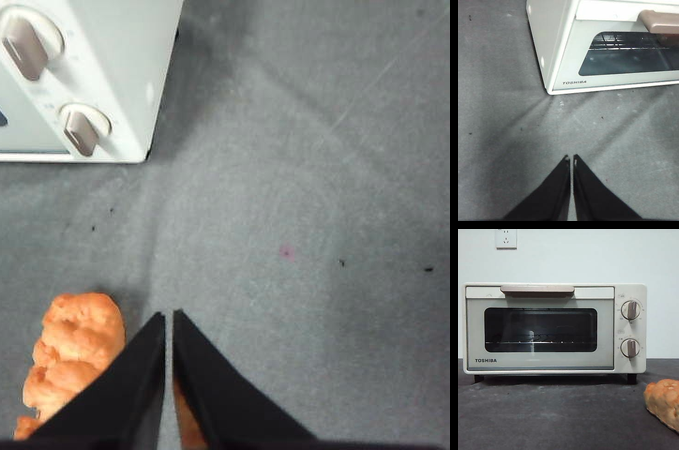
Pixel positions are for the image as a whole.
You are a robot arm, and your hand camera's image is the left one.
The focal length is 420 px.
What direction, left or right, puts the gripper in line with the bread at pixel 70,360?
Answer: Left
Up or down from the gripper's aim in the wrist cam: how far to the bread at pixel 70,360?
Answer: Down 10.2 centimetres
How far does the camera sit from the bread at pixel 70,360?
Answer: About 26.3 centimetres
